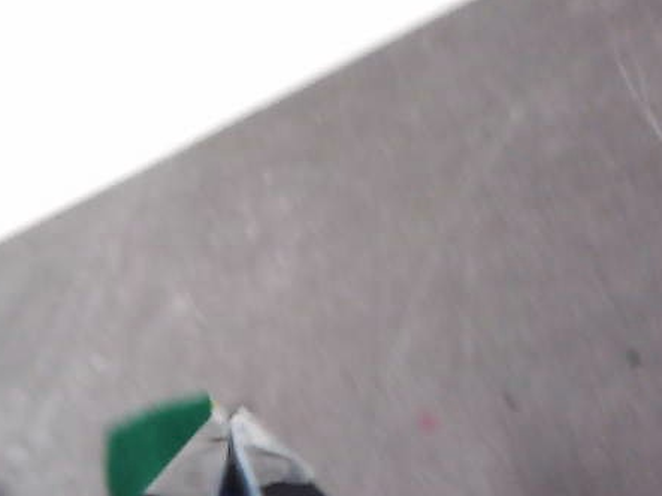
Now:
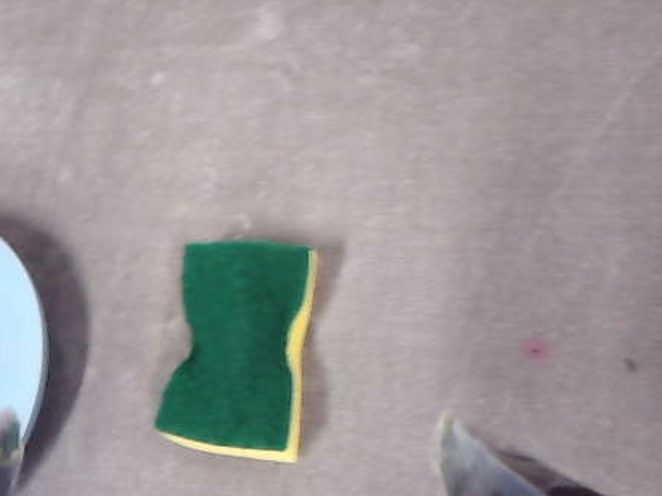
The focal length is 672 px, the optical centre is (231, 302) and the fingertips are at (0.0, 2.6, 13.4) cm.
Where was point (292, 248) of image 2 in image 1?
[196, 403]
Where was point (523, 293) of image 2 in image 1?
[405, 388]
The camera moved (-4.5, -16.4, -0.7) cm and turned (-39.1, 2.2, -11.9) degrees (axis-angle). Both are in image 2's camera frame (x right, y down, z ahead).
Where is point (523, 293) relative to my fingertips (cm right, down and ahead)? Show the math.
In image 1: (405, 388)
Lens distortion: small
Without the rotation = (405, 388) rotated by (39.1, -2.2, 11.9) degrees = (429, -69)
Shift in y = -69 - 293 = -362 px
Pixels from centre = -69 - 302 = -371 px
Depth = (focal length * move down - pixels from centre * move ahead) / shift = (672 * (-16.4) - (-371) * (-0.7)) / (-362) = (-11020.8 - 259.7) / (-362) = -11280.5 / (-362) = 31.2 cm
Right of the camera = (x - centre x) * depth / focal length = (523 - 231) * 31.2 / 672 = 13.6 cm
Down from the camera = (y - centre y) * depth / focal length = (293 - 302) * 31.2 / 672 = -0.4 cm
From the fingertips = (right, down, depth) - fingertips = (13.6, -0.4, 31.2) - (0.0, 2.6, 13.4) = (13.6, -3.0, 17.8) cm
Between the fingers? no
